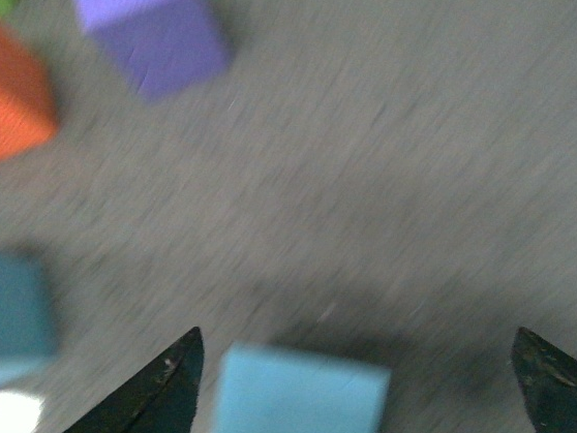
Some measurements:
Query: Up or down in the image: which way must the purple cube seen at (163, 37) move to reach the marked blue block seen at (299, 414)?
Result: down
Query: Looking across the image horizontally, which side of the marked blue block seen at (299, 414) are the gripper fingers on?
Result: right
Query: Horizontally, relative to the marked blue block seen at (299, 414), is the purple cube seen at (163, 37) left or right in the picture?
Result: left
Query: The marked blue block seen at (299, 414) is where the purple cube seen at (163, 37) needs to go. Does it have to move closer to the camera or farther from the camera?
Result: closer
